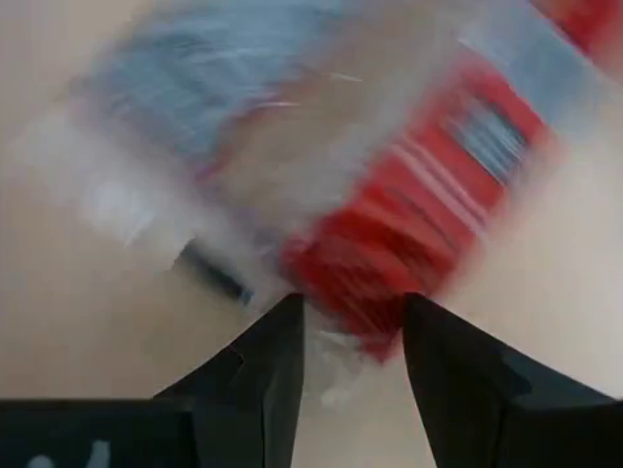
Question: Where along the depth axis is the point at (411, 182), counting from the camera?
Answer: The depth is 12.5 centimetres.

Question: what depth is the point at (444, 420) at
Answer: Depth: 7.9 centimetres.

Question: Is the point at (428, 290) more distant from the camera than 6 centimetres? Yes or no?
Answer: yes

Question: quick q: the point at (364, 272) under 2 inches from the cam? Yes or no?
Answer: no

